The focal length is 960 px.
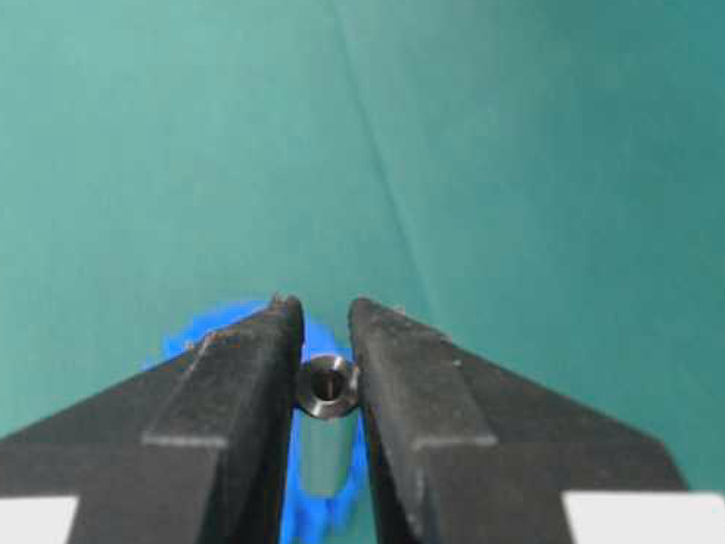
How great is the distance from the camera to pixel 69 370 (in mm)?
290

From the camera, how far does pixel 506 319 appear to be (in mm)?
317

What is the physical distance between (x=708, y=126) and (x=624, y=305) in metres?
0.095

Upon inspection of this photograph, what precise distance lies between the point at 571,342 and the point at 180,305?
0.418 ft

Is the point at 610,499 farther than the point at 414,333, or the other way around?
the point at 414,333

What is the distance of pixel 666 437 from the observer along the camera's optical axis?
0.986 ft

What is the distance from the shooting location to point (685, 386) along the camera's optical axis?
311 millimetres

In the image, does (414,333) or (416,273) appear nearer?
(414,333)

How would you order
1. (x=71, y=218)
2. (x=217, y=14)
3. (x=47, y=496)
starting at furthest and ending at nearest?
(x=217, y=14)
(x=71, y=218)
(x=47, y=496)

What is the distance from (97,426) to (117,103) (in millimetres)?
280

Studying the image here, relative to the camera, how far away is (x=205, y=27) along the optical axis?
374mm

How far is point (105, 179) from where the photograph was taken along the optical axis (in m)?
0.330

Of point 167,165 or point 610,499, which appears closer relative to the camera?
point 610,499

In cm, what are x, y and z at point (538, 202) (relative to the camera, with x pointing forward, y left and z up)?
(34.5, -6.3, 2.5)

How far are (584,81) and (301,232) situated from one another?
135 mm

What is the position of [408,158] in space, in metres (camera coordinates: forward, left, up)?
(0.350, -0.017, 0.041)

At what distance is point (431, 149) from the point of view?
1.158ft

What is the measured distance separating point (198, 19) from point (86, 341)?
146 millimetres

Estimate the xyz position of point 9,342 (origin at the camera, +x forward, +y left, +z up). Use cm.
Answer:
(29.2, 10.9, -2.2)

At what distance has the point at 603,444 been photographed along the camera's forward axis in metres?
0.084

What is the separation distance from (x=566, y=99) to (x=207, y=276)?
0.521 feet

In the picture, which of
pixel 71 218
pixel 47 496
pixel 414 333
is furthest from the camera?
pixel 71 218

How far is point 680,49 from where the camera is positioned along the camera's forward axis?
0.397m
